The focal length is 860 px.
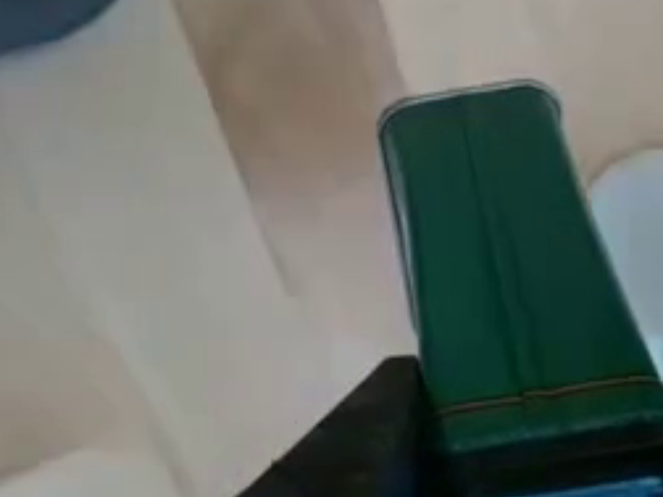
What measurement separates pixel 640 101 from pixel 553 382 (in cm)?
17.4

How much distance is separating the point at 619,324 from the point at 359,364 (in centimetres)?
16.1

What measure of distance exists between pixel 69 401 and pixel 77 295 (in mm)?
30

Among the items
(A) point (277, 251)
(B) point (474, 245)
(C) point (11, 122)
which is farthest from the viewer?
(A) point (277, 251)

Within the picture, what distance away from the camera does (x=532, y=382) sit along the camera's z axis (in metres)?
0.092

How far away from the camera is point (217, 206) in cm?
22.6

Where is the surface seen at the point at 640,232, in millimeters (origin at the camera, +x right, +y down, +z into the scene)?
(89, -5, 237)

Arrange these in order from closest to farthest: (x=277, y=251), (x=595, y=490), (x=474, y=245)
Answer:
(x=595, y=490)
(x=474, y=245)
(x=277, y=251)

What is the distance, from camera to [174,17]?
20.8cm

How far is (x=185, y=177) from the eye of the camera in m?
0.221

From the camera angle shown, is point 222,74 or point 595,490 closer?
point 595,490

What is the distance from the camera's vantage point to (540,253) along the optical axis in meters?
0.105

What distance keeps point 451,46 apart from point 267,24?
0.048 m

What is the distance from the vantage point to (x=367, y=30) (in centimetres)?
21.8

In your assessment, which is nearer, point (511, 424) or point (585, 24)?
point (511, 424)

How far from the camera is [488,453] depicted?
87mm

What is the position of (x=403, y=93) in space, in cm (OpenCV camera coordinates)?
(2.0, -4.1, 22.5)

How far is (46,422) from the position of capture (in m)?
0.237

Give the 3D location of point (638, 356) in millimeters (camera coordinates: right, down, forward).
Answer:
(34, 12, 91)

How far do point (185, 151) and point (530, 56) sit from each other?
95mm

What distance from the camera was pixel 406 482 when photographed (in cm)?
8.0

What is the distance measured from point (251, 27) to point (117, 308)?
80mm

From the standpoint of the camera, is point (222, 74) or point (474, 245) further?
point (222, 74)
